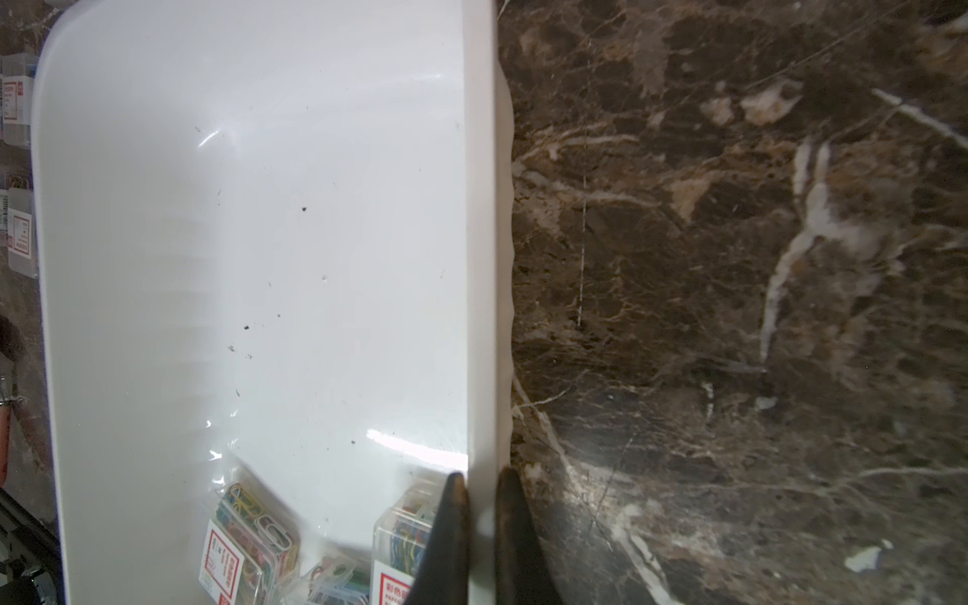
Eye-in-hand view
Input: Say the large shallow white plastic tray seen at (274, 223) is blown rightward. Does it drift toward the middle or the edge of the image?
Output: the middle
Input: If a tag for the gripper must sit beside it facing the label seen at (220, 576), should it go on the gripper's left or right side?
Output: left
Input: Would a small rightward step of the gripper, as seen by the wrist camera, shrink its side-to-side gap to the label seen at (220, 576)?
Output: no
